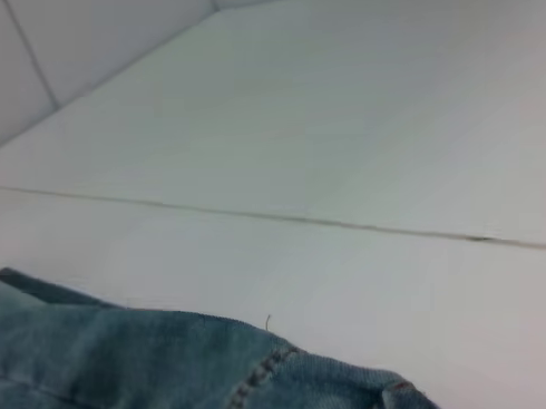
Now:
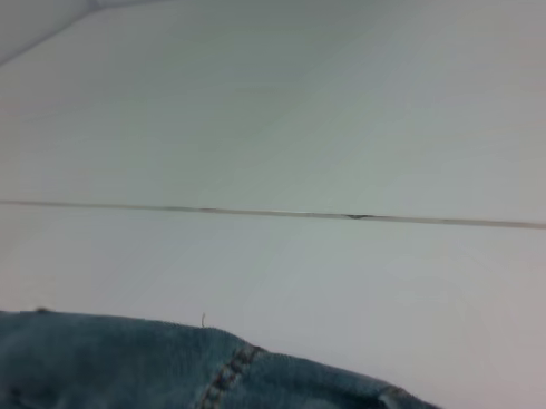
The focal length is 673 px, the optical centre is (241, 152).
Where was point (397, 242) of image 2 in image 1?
[521, 271]
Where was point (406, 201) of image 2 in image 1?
[531, 227]
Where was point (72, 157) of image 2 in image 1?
[197, 162]
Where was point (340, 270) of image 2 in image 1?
[461, 296]
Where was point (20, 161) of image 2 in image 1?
[150, 163]
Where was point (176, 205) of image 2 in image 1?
[296, 217]
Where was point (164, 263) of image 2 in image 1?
[285, 276]
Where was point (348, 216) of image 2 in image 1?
[470, 240]
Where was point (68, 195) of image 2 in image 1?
[194, 200]
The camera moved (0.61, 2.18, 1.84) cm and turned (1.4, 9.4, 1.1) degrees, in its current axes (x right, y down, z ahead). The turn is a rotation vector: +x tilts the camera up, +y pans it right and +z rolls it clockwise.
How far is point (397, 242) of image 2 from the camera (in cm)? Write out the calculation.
Match in image 1: (521, 271)
Lens distortion: small
Without the rotation = (521, 271) rotated by (-1.4, -9.4, -1.1) degrees = (402, 277)
Disparity in y = 277 - 242 = 35 px
Pixels from centre = 277 - 152 = 125 px
Depth = (focal length * move down - pixels from centre * move ahead) / disparity = (673 * 2.18 - 125 * 1.84) / 35 = (1467.14 - 230) / 35 = 1237.14 / 35 = 35.3 cm
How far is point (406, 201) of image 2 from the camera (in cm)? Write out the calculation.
Match in image 1: (531, 227)
Lens distortion: small
Without the rotation = (531, 227) rotated by (-1.4, -9.4, -1.1) degrees = (410, 235)
Disparity in y = 235 - 201 = 34 px
Pixels from centre = 235 - 152 = 83 px
Depth = (focal length * move down - pixels from centre * move ahead) / disparity = (673 * 2.18 - 83 * 1.84) / 34 = (1467.14 - 152.72) / 34 = 1314.42 / 34 = 38.7 cm
